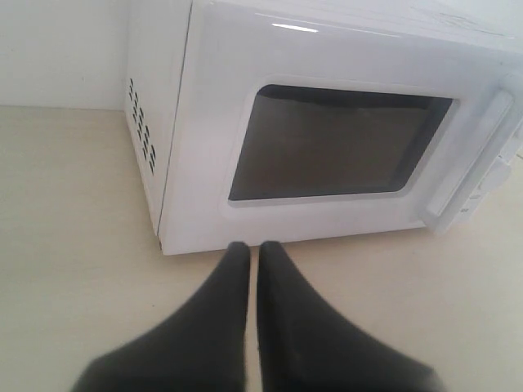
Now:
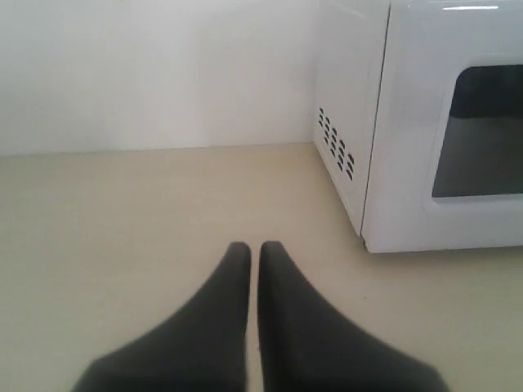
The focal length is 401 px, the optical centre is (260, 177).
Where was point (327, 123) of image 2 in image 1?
[135, 99]
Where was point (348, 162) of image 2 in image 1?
[151, 153]
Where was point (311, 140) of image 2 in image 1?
[122, 109]
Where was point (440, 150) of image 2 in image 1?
[238, 158]
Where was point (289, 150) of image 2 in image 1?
[94, 119]
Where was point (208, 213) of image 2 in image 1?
out of view
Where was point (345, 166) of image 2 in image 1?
[148, 156]
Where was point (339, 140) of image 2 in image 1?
[145, 125]
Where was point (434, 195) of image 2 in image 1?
[230, 198]
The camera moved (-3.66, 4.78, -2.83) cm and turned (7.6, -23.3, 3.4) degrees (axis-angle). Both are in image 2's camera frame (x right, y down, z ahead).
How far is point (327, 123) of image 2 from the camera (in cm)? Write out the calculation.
Match in image 1: (135, 99)
Lens distortion: small
Without the rotation = (135, 99) rotated by (-7.6, 23.3, -3.4) degrees = (300, 158)
Parallax in y = 158 - 123 = 35 px
Pixels from centre = 158 - 177 = -19 px
Depth = (focal length × move down - pixels from centre × move ahead) / parallax = (401 × 4.78 - (-19) × (-2.83)) / 35 = (1916.78 - 53.77) / 35 = 1863.01 / 35 = 53.2 cm
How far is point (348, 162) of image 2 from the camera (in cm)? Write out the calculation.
Match in image 1: (151, 153)
Lens distortion: small
Without the rotation = (151, 153) rotated by (-7.6, 23.3, -3.4) degrees = (318, 208)
Parallax in y = 208 - 162 = 46 px
Pixels from centre = 208 - 177 = 31 px
Depth = (focal length × move down - pixels from centre × move ahead) / parallax = (401 × 4.78 - 31 × (-2.83)) / 46 = (1916.78 - (-87.73)) / 46 = 2004.51 / 46 = 43.6 cm
